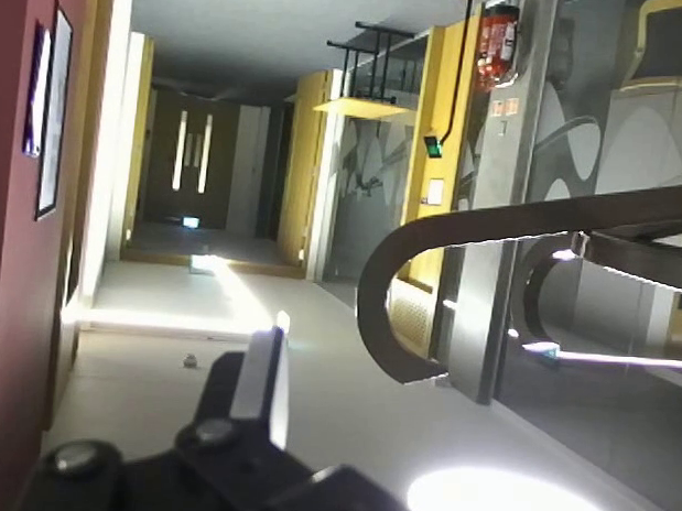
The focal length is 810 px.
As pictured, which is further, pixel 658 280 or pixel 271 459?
pixel 658 280

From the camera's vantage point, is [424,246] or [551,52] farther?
[551,52]

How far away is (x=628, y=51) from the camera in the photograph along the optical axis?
15.426 feet

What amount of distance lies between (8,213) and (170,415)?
282.2 centimetres

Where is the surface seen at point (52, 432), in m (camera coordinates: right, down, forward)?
(-1.521, 0.935, 4.217)

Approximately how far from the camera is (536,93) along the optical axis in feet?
17.680

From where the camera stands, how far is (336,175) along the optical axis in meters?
8.012

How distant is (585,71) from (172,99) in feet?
14.425

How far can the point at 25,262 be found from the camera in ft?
7.846

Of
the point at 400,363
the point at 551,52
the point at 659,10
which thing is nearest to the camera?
the point at 400,363

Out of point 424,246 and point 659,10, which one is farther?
point 659,10

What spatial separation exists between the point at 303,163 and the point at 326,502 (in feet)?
26.617

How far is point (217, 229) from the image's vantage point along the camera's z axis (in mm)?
8249

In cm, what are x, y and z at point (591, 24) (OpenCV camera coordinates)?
(157.3, -145.2, 499.8)

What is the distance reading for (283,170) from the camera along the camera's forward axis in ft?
27.307

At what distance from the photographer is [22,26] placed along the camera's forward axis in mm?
1867

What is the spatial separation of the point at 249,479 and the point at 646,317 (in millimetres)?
4765

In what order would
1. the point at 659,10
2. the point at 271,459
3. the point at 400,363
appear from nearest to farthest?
1. the point at 271,459
2. the point at 400,363
3. the point at 659,10

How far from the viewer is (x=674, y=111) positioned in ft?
14.136

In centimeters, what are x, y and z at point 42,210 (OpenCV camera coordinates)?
(-98.1, -14.6, 264.0)

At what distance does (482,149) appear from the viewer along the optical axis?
19.708 ft

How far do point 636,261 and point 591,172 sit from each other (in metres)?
4.734

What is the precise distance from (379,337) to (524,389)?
16.908ft
